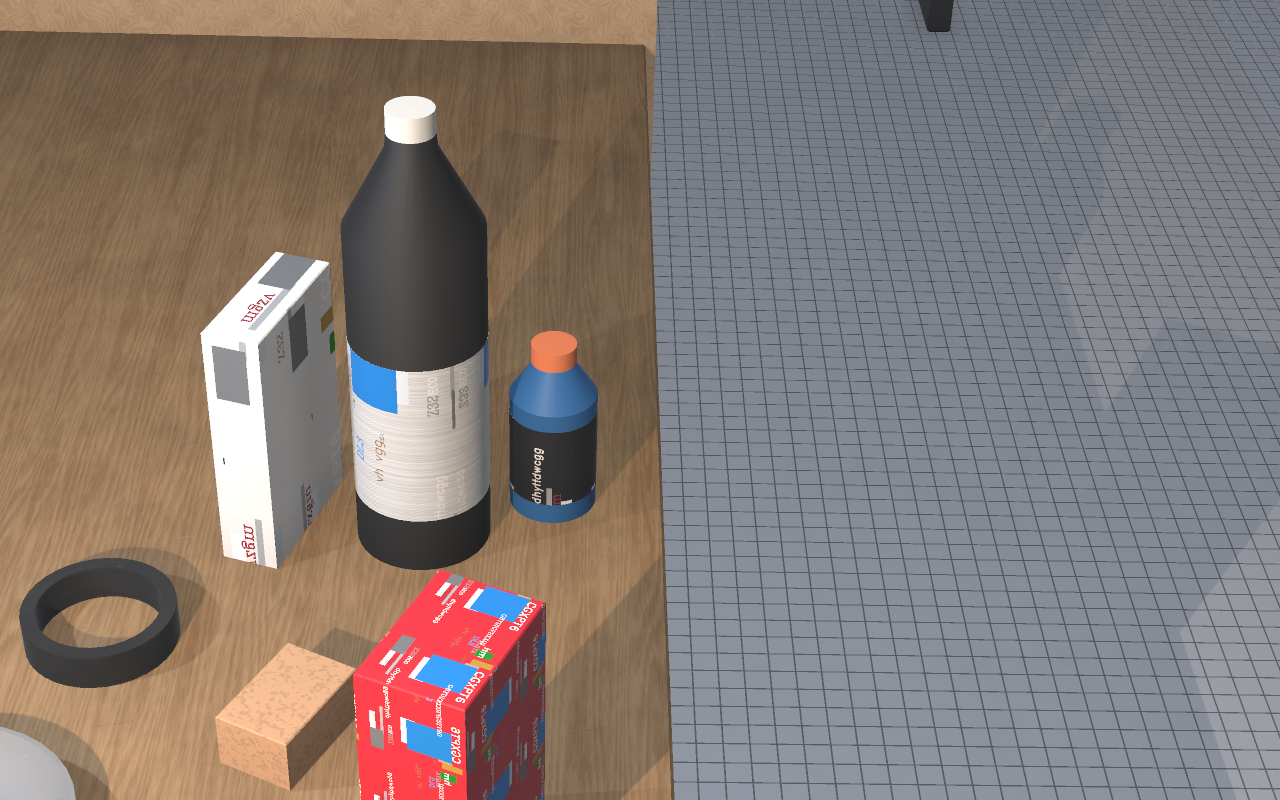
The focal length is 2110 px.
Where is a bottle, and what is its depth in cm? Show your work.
Pixel: (553, 433)
Opposite edges: (553, 331), (553, 522)
Apparent span = 522 − 331 = 191 px
Real span ≈ 13.2 cm
Depth = focal length × real span ÷ apparent span = 2110 × 13.2 ÷ 191 = 145.8 cm
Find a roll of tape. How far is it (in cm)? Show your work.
Pixel: (109, 657)
Opposite edges: (22, 636), (177, 609)
Apparent span = √((177 − 22)² + (636 − 609)²) = 157 px
Real span ≈ 9.3 cm
Depth = focal length × real span ÷ apparent span = 2110 × 9.3 ÷ 157 = 125.0 cm
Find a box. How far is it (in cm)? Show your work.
Pixel: (274, 407)
Opposite edges: (263, 265), (281, 562)
Apparent span = √((281 − 263)² + (562 − 265)²) = 298 px
Real span ≈ 19.3 cm
Depth = focal length × real span ÷ apparent span = 2110 × 19.3 ÷ 298 = 136.7 cm
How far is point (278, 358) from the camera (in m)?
1.300
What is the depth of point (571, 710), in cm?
126.7
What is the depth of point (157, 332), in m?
1.590
